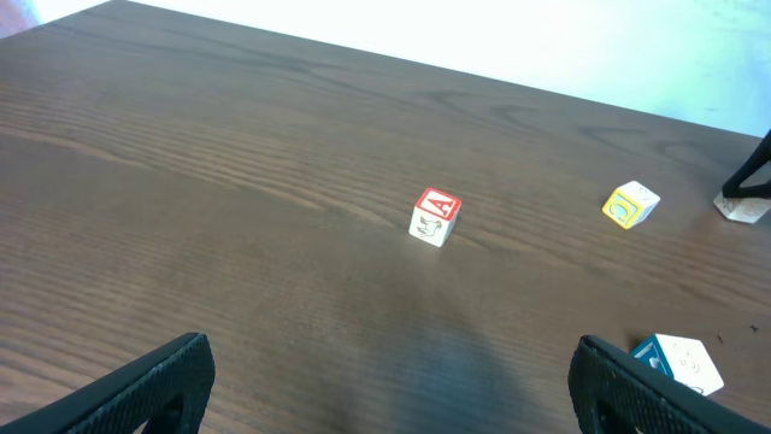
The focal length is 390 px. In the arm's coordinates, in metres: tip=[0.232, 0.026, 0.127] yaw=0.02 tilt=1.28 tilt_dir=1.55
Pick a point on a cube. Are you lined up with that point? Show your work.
Cube: at (435, 212)
Where the gripper would land if lowered vertically: below the picture
Offset right in the picture ≈ 0.054 m
Offset up in the picture ≈ 0.179 m
Picture right, in the arm's axes = (cos(yaw), sin(yaw)) = (cos(0.02), sin(0.02)) = (1.000, 0.020)
Picture up, in the arm's axes = (-sin(yaw), cos(yaw)) = (-0.020, 1.000)
Move = offset right * picture right + offset up * picture up = 0.054 * (1.000, 0.020) + 0.179 * (-0.020, 1.000) = (0.050, 0.180) m
Goal = tip + move = (0.232, 0.026) + (0.050, 0.180) = (0.282, 0.206) m
Length of the move = sqrt(0.050^2 + 0.180^2) = 0.187 m
Lined up (within 0.02 m)? 0.187 >= 0.02, so no
